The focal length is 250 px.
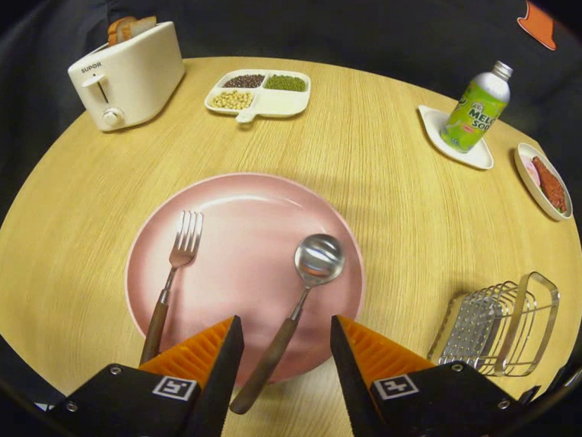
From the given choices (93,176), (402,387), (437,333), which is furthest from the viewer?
(93,176)

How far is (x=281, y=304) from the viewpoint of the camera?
204 millimetres

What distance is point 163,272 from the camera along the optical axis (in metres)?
0.21

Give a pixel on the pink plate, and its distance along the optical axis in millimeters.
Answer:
(243, 203), 249 millimeters

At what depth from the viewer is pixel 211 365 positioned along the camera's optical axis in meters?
0.09

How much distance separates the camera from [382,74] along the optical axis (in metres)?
0.52

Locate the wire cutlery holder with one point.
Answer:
[498,325]

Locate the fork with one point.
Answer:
(173, 272)

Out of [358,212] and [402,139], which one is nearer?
[358,212]

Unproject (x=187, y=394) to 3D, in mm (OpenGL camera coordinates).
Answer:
(-34, -68, -58)

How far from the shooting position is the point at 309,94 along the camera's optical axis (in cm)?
35.9

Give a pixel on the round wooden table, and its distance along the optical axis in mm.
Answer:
(388, 166), 302 mm

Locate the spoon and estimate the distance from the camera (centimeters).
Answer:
(319, 259), 21.2 centimeters

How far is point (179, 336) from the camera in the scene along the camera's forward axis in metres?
0.18

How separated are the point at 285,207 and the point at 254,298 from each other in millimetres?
105

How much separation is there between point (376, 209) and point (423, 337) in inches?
6.56

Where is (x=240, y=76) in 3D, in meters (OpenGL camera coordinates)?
(-0.093, 0.305, -0.389)

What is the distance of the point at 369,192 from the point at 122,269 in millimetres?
289

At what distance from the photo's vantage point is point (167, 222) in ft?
0.73

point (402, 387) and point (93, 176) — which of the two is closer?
point (402, 387)

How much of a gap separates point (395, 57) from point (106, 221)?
71.6cm

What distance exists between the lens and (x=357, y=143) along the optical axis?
1.058 ft
